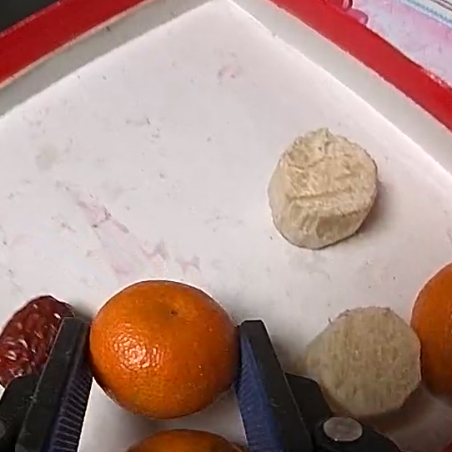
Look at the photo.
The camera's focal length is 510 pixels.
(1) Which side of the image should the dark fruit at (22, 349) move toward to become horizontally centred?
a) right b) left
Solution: a) right
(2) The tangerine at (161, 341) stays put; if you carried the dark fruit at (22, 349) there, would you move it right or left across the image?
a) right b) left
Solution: a) right
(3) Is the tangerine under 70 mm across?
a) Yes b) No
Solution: a) Yes
